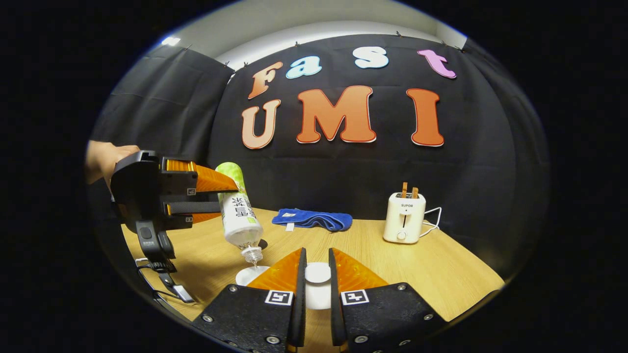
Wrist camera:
closer: the spot at pixel (335, 147) or the spot at pixel (394, 170): spot at pixel (394, 170)
the spot at pixel (421, 225) depth from viewpoint (centimetres): 36
viewer distance to the spot at pixel (320, 69) (centimetres): 64
camera-to-spot at pixel (394, 206) distance (centimetres): 40
